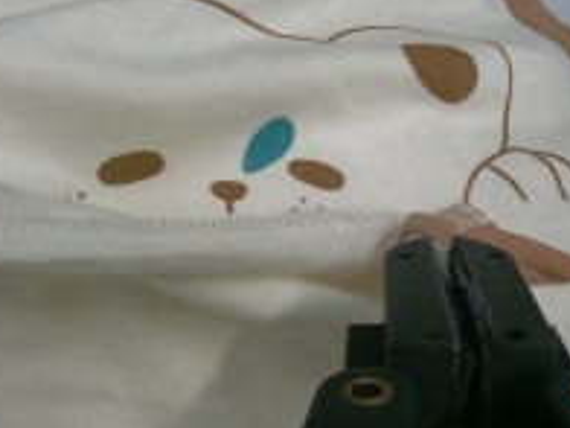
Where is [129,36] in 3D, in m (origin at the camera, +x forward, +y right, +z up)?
(0.144, -0.032, 0.038)

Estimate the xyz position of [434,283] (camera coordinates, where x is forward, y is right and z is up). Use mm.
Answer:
(89, 22, -10)

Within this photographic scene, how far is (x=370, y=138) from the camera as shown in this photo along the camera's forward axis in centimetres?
16.1

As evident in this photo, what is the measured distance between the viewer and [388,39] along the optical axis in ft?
0.565

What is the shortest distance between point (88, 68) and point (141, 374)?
6.7cm

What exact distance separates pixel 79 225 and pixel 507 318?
0.062 m

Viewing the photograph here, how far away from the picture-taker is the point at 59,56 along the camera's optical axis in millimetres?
135

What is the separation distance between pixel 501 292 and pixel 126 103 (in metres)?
0.092

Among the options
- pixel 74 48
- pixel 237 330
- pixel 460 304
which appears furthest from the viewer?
pixel 74 48

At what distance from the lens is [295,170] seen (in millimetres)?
154

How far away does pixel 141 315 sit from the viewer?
0.345 ft

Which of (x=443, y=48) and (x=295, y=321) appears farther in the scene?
(x=443, y=48)

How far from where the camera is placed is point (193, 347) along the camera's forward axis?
0.106 metres

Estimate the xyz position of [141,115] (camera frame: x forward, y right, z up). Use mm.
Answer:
(143, -30, 21)

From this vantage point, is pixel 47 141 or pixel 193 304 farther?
pixel 47 141

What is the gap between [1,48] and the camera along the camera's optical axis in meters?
0.132

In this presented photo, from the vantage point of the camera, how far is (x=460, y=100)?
0.565ft

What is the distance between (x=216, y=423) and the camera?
3.90 inches

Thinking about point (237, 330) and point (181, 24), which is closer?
point (237, 330)

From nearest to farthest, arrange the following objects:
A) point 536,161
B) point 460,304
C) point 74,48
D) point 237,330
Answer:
1. point 460,304
2. point 237,330
3. point 74,48
4. point 536,161

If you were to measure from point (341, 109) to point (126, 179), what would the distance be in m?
0.054
